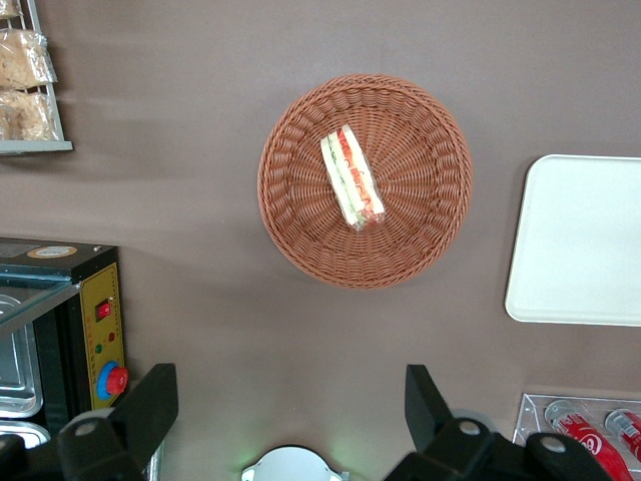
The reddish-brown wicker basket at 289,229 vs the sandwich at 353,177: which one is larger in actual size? The reddish-brown wicker basket
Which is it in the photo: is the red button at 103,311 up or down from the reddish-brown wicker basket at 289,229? Down
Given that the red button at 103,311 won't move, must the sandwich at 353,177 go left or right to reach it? Left
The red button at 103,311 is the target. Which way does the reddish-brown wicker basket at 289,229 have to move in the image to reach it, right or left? Left
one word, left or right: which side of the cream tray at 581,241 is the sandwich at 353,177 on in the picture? Left
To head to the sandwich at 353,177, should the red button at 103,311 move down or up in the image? Up
